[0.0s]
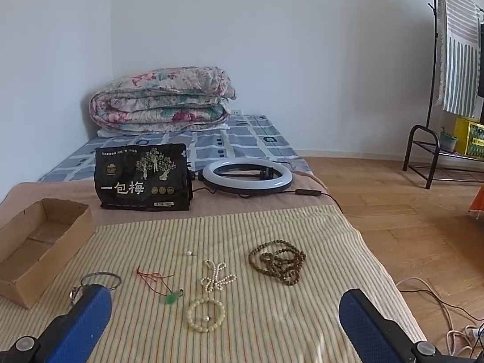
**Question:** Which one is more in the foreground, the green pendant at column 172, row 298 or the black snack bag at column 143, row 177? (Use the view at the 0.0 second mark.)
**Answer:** Closer: the green pendant

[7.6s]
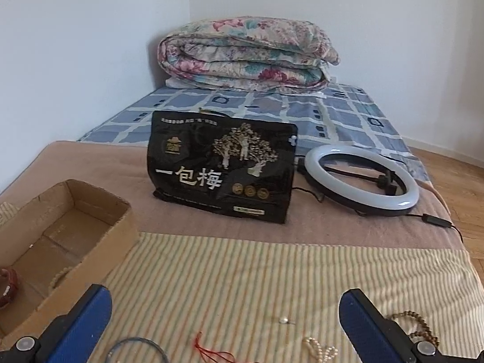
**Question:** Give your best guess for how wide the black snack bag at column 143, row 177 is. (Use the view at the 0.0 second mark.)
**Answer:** Approximately 0.154 m.

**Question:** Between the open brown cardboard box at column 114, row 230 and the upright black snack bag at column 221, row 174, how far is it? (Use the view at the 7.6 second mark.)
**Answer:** About 0.183 m.

